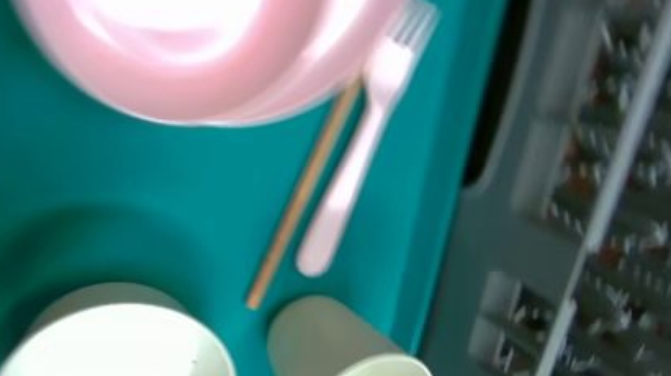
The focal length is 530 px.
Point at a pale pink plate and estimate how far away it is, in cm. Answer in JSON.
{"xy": [174, 38], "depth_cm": 23.9}
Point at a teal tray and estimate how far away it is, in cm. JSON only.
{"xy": [35, 195], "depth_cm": 25.3}
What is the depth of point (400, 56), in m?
0.278
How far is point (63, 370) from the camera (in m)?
0.293
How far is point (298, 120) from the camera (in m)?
0.279
